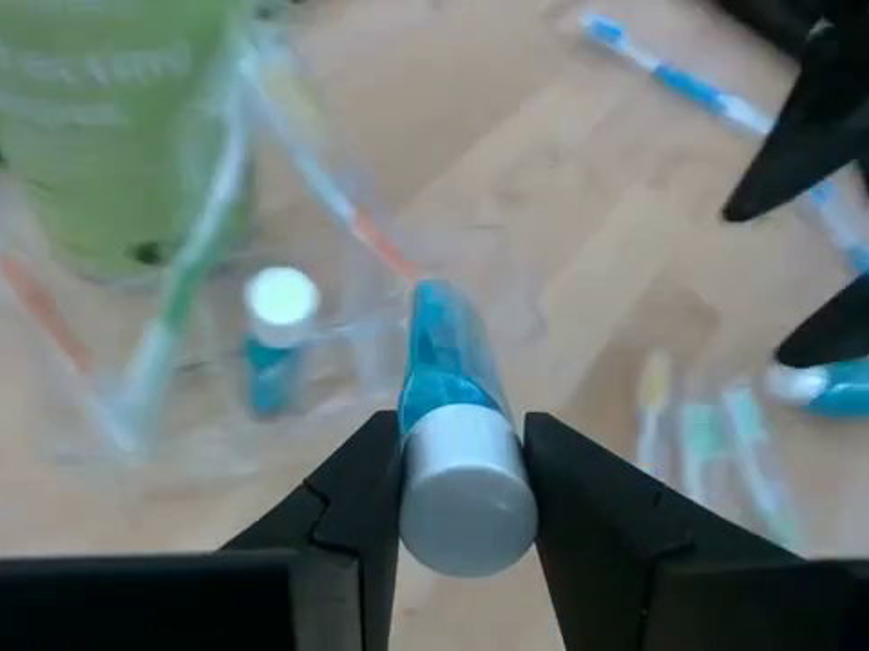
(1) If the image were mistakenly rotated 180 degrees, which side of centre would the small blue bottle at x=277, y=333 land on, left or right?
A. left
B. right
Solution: B
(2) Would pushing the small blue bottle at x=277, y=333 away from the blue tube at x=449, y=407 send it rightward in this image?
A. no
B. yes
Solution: A
